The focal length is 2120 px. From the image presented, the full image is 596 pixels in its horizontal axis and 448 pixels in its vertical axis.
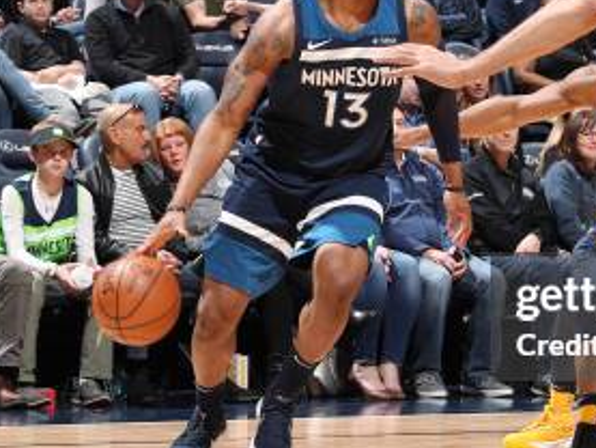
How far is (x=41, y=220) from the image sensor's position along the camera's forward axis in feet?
32.3

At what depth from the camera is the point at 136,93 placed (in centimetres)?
1104

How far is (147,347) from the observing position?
402 inches

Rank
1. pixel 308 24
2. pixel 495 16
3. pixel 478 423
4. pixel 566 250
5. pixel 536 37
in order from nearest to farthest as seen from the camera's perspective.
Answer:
pixel 536 37
pixel 308 24
pixel 478 423
pixel 566 250
pixel 495 16

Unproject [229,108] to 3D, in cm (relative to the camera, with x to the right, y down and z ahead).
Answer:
(-22, -37, 675)

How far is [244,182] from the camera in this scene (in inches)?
273

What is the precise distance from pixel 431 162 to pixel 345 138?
4132 mm

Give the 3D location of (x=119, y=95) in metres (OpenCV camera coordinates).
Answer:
(-0.93, -0.67, 11.07)

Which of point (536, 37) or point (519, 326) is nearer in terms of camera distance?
point (536, 37)

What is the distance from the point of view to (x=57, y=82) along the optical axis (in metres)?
11.1

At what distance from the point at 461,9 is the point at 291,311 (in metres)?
3.58

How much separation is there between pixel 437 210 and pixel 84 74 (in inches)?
81.8

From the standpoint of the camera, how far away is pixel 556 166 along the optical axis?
36.4 feet

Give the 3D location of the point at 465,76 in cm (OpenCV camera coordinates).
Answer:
(41, -36, 513)

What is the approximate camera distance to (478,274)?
35.5 ft

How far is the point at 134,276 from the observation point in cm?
728

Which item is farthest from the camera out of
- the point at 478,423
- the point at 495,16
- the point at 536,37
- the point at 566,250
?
the point at 495,16

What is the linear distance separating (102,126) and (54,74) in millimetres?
916

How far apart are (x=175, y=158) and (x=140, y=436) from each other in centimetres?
234

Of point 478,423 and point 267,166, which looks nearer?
point 267,166

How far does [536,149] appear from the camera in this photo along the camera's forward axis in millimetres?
12482

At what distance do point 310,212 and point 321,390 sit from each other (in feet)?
12.3

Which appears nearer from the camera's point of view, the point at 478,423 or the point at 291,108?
the point at 291,108
